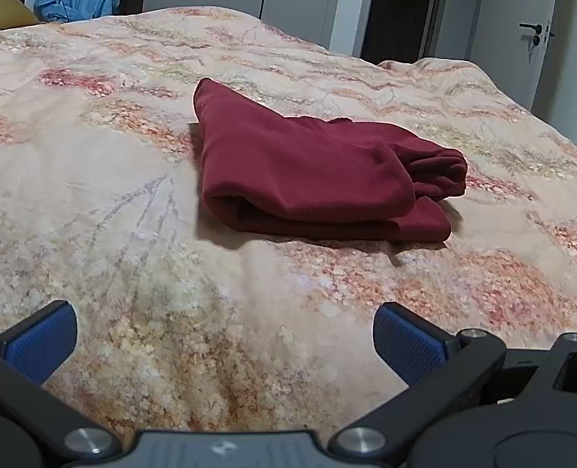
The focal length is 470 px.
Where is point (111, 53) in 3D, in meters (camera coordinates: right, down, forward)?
(-0.366, -0.378, 0.874)

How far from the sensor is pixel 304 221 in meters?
0.353

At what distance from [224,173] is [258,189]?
0.087 feet

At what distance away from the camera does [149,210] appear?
0.334 m

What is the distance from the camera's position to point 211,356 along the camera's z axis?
261 millimetres

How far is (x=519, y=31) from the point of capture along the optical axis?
2276mm

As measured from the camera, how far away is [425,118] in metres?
0.862

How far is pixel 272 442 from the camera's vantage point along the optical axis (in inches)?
2.49

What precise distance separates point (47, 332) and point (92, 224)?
0.694 feet

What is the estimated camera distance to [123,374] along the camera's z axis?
0.811ft

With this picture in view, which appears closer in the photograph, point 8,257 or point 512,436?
point 512,436

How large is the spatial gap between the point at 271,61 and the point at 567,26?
7.210 feet

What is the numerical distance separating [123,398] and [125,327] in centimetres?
4.4

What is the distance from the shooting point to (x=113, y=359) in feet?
0.819

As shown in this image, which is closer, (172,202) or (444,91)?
(172,202)

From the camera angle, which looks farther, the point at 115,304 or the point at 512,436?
the point at 115,304

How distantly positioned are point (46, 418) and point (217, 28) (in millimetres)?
1712

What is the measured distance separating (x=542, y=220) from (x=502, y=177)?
148 millimetres

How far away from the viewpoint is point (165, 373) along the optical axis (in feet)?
0.834

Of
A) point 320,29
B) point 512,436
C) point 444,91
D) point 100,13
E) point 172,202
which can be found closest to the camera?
point 512,436

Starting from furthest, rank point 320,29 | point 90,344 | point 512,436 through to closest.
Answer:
point 320,29, point 90,344, point 512,436

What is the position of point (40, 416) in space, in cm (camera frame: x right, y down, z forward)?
(-3.9, 3.1, 6.3)

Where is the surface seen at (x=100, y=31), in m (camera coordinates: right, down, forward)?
(-0.530, -0.581, 1.166)
